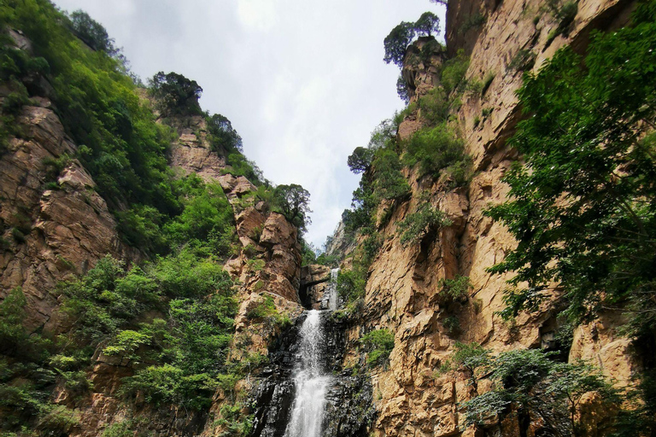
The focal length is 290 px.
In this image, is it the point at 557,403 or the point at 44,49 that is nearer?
the point at 557,403

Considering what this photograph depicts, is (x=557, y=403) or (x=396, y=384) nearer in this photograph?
(x=557, y=403)

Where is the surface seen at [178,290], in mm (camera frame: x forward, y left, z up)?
(20203, 10209, -4943)

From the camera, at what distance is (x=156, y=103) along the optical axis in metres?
43.0

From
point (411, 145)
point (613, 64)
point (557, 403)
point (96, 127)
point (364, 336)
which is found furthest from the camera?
point (96, 127)

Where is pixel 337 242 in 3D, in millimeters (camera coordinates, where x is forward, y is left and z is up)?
(62406, -2078, -5150)

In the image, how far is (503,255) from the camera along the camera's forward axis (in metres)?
11.4

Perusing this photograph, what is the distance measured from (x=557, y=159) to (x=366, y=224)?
62.8ft

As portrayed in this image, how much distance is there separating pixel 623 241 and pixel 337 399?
13.6 m

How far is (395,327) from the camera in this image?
49.0 feet

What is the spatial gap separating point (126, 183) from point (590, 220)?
95.7ft

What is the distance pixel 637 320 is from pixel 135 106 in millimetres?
40807

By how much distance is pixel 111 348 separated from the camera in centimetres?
1404

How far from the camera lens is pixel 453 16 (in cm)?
2338

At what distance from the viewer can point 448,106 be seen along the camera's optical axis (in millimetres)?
21531

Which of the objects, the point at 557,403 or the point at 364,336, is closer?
the point at 557,403

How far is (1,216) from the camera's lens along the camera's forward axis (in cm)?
1482

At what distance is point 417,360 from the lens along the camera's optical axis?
39.8ft

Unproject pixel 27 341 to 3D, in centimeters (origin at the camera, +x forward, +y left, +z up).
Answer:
(1317, 1341, -551)

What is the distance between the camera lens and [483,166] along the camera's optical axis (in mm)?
14586

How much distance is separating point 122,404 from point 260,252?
14.4 m

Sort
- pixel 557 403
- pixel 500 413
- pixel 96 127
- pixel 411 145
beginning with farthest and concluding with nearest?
1. pixel 96 127
2. pixel 411 145
3. pixel 500 413
4. pixel 557 403

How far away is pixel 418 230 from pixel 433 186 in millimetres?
3682
